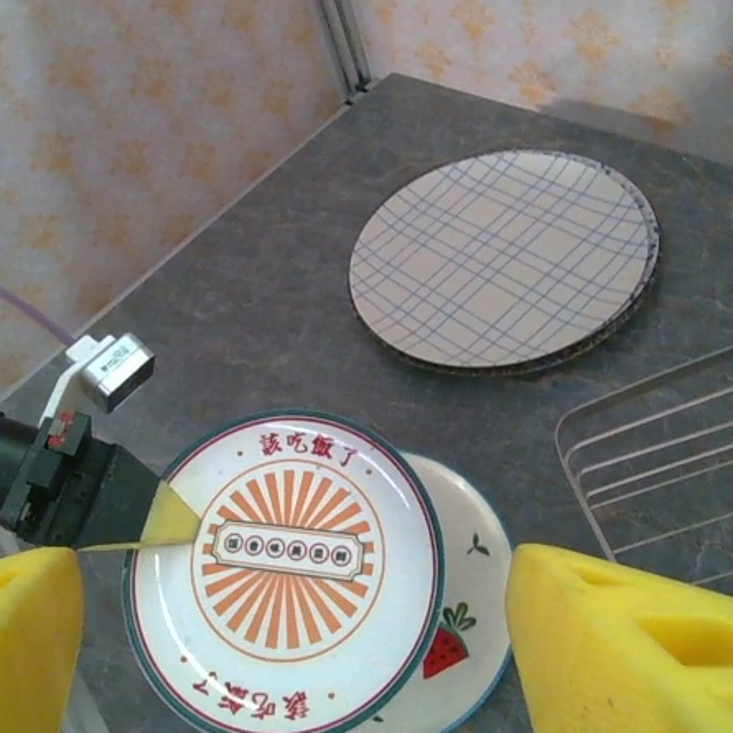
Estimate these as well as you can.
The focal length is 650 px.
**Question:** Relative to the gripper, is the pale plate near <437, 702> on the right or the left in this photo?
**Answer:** right

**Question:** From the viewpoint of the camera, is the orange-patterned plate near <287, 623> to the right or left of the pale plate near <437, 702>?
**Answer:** left

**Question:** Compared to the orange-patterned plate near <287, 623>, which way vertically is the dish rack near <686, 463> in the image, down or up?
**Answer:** up

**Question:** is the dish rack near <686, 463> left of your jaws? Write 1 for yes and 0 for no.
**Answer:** 0

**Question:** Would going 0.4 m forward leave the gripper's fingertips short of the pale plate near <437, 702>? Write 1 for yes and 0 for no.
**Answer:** 0

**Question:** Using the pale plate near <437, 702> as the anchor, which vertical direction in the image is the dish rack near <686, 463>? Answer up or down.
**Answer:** up

